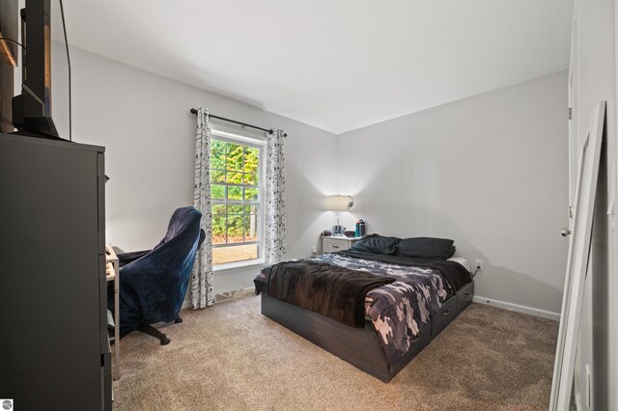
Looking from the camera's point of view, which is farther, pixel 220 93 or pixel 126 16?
pixel 220 93

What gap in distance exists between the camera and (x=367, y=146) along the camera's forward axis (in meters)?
4.52

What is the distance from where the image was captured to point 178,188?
3104 millimetres

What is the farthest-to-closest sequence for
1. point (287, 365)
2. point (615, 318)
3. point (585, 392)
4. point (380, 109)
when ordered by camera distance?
point (380, 109)
point (287, 365)
point (585, 392)
point (615, 318)

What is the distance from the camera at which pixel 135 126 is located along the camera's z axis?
9.21ft

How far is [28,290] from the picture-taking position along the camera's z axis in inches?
28.5

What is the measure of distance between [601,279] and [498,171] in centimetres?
264

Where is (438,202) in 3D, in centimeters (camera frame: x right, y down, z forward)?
(178, -5, 363)

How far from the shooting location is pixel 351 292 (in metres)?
1.98

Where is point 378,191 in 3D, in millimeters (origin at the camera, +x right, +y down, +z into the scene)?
(1131, -229, 4348)

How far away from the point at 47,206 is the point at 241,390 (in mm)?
1518

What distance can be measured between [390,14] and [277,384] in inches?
108

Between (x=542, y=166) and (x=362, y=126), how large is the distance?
254 centimetres

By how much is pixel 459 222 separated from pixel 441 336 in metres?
1.61

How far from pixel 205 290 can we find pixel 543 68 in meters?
4.35

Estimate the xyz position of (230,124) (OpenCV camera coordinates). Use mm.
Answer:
(-1036, -1061, 3494)

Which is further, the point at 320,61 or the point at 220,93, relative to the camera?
the point at 220,93

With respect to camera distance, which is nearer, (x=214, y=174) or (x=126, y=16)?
(x=126, y=16)

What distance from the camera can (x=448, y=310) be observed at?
2.59m

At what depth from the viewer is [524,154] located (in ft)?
9.77

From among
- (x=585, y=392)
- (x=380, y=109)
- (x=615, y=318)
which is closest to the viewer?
(x=615, y=318)

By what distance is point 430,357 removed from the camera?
204 centimetres

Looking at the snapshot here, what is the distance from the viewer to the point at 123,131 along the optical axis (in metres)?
2.73
